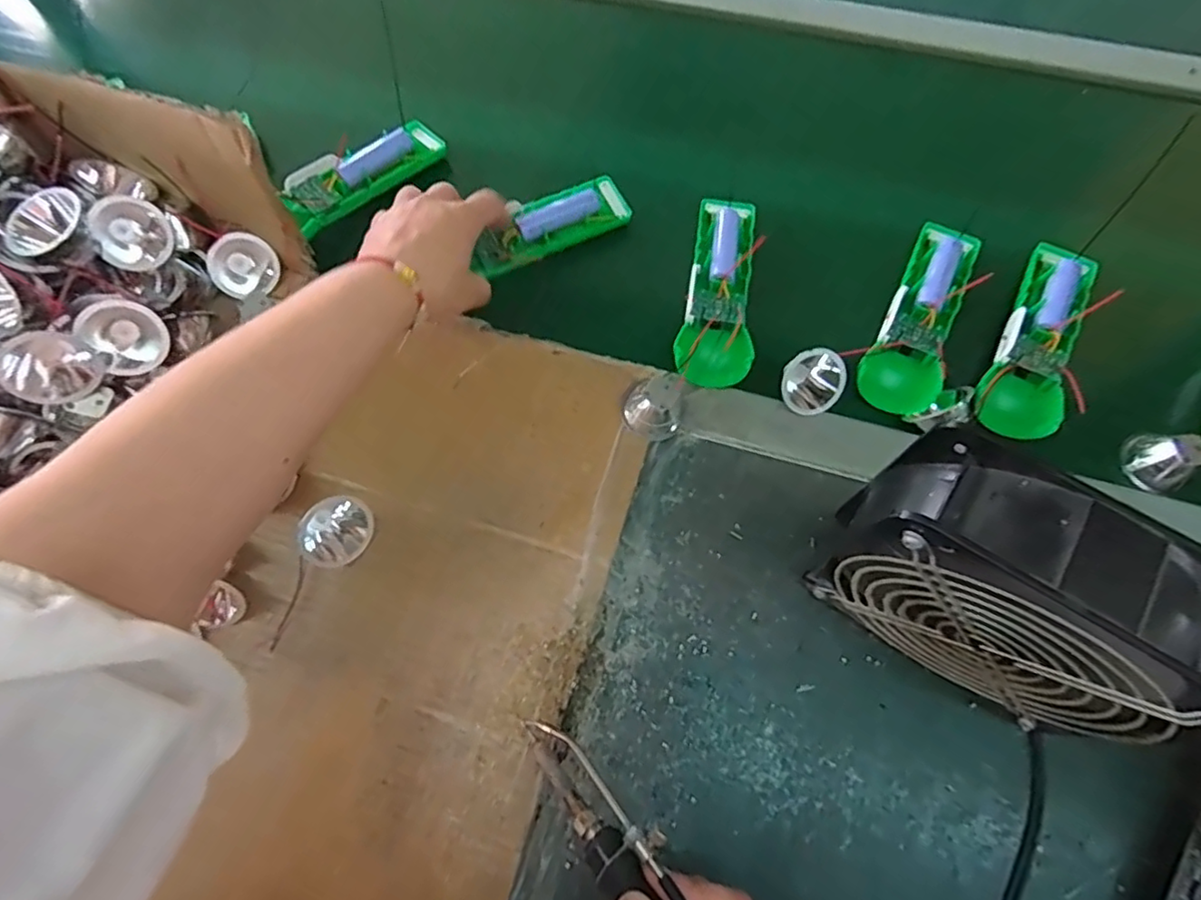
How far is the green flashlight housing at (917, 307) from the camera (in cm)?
43.3
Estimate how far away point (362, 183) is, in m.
0.494
